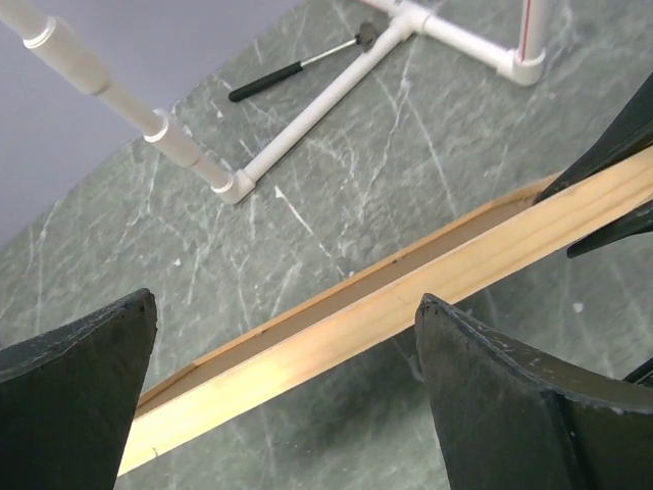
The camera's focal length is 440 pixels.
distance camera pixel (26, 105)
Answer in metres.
0.612
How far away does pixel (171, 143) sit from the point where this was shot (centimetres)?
47.9
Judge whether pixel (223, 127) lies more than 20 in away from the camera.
Yes.
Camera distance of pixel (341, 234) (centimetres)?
56.8
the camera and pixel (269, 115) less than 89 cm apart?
Yes.
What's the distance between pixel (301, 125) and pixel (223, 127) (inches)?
5.9
